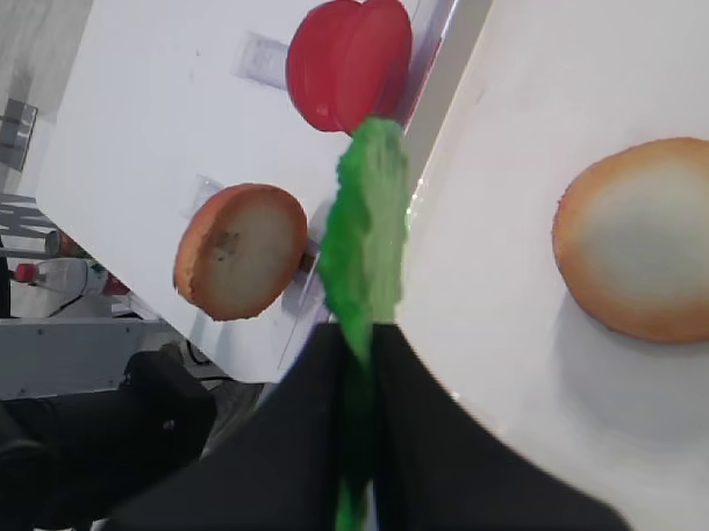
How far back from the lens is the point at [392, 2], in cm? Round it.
Roughly 32 cm
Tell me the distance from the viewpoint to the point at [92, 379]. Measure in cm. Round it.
Roughly 95 cm
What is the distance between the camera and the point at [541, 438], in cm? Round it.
Roughly 31 cm
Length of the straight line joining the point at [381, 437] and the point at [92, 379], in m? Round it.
Roughly 0.97 m
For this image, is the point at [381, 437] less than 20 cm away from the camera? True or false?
True
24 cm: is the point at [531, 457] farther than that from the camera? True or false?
True
